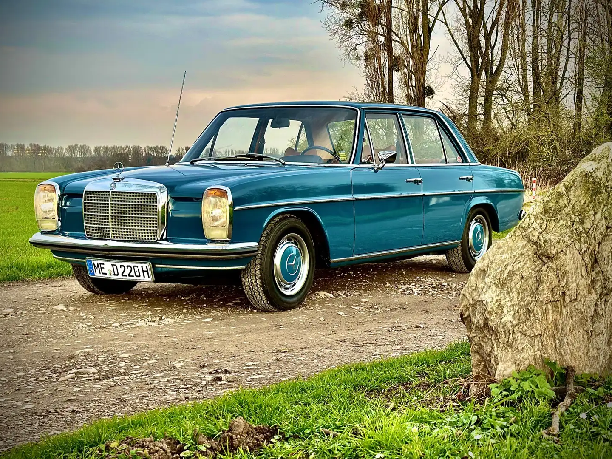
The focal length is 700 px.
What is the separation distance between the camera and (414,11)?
2526cm

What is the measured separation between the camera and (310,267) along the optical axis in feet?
22.6

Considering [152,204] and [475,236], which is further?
[475,236]

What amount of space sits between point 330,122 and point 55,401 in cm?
446

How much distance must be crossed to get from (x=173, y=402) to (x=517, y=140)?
21.7m

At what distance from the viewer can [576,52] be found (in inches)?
1019

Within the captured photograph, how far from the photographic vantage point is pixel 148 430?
10.7 feet

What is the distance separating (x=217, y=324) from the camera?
6207 millimetres

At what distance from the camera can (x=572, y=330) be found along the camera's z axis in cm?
366

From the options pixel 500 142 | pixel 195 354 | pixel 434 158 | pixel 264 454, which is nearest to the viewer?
pixel 264 454

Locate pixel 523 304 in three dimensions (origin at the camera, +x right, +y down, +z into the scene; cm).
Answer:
(113, 39, 365)

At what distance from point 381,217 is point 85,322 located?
3221mm

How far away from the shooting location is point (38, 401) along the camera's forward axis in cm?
413

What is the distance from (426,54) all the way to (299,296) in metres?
19.9

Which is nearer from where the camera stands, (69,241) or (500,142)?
(69,241)

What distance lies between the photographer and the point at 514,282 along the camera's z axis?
3690 millimetres

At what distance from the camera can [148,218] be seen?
20.6 feet

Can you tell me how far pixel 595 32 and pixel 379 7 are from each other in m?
8.12

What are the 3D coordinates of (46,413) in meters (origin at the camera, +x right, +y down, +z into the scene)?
(-1.45, 1.03, 3.89)

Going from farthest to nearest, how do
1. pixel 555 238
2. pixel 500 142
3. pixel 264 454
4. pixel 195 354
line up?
pixel 500 142
pixel 195 354
pixel 555 238
pixel 264 454

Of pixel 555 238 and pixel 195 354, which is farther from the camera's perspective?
pixel 195 354

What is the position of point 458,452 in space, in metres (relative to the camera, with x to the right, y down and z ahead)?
(0.65, 0.95, 2.99)

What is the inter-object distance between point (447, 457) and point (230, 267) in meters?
3.50
